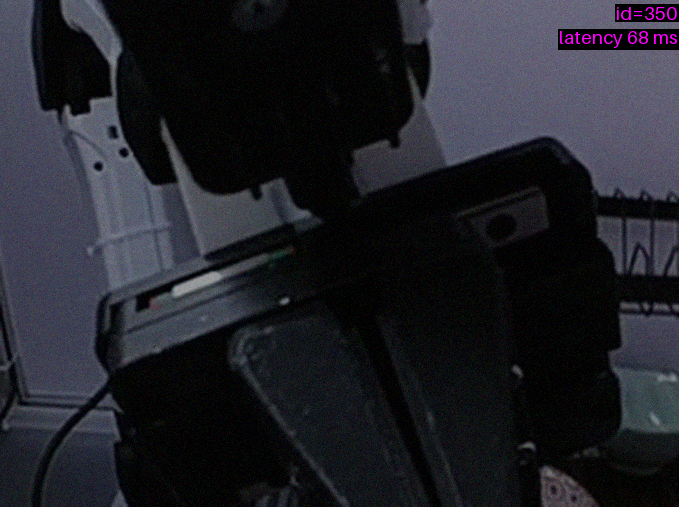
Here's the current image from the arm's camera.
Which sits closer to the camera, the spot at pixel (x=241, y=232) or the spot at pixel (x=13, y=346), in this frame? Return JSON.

{"value": "spot at pixel (x=241, y=232)"}

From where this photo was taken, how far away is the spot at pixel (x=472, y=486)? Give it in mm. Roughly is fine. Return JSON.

{"value_mm": 111}

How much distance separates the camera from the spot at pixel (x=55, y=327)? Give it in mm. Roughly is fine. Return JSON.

{"value_mm": 752}

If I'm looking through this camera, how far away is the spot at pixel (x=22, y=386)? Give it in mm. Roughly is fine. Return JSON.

{"value_mm": 772}

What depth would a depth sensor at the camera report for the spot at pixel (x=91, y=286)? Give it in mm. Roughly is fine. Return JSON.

{"value_mm": 732}

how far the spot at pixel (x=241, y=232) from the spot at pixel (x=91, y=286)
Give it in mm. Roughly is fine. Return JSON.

{"value_mm": 605}

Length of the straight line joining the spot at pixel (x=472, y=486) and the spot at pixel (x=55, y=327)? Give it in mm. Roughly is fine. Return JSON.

{"value_mm": 706}

